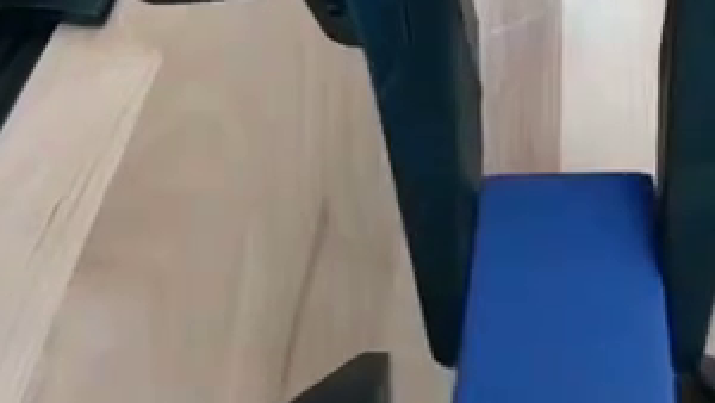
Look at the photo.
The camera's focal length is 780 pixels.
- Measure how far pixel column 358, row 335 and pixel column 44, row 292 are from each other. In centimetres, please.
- 9.1 cm
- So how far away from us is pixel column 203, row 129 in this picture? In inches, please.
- 10.3 in
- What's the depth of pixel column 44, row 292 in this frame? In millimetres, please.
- 230 mm
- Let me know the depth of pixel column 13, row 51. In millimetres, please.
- 293 mm
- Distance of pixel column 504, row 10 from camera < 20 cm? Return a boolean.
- false
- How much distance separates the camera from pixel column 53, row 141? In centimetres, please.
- 26.4 cm
